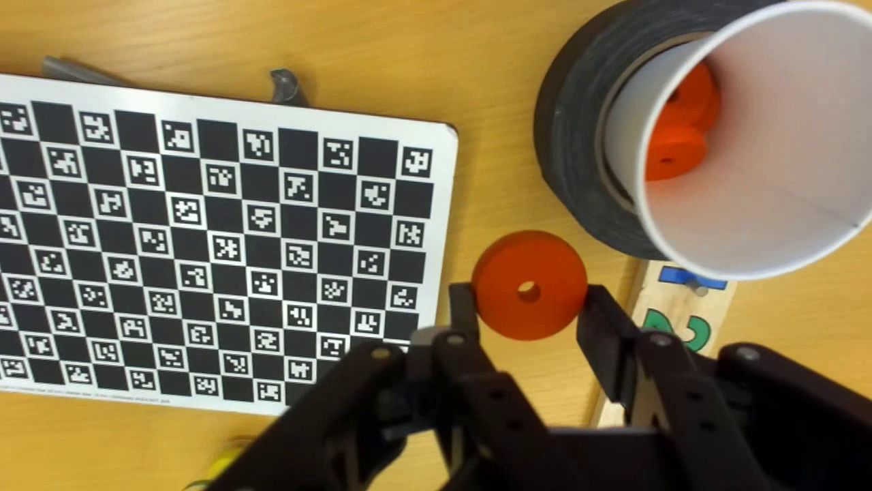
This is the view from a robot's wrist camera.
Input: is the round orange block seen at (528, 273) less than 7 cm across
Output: yep
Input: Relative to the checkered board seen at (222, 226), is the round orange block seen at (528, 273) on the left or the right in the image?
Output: right
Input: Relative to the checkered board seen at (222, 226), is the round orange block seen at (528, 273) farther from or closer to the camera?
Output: closer
